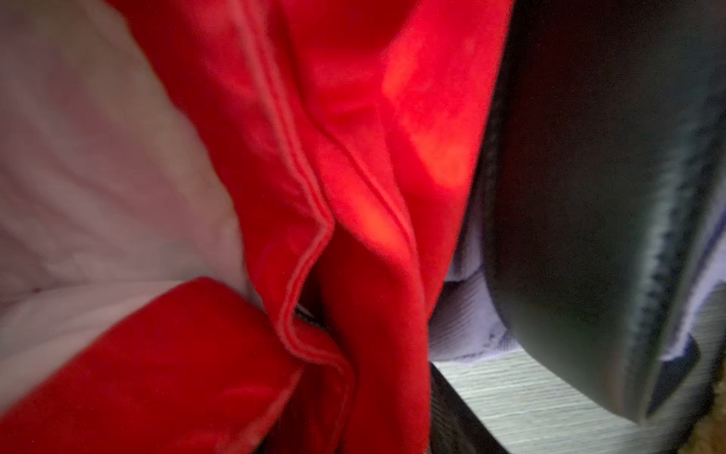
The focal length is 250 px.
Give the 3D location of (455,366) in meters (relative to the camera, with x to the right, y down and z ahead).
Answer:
(0.052, 0.064, 0.126)

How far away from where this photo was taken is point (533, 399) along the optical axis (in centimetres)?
13.2

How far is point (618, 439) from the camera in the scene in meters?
0.139

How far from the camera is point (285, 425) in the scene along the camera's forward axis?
0.080 metres

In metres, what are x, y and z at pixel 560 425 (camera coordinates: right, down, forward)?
(0.112, 0.098, 0.135)

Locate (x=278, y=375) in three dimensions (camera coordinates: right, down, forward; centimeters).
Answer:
(-2.1, 3.9, 7.2)

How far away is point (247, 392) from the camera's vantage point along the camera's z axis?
0.069 meters

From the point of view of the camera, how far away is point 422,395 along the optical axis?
6.6 centimetres

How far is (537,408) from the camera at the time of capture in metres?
0.133

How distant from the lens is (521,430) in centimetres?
13.5

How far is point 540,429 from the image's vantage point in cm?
13.5

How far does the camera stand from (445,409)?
0.074 m
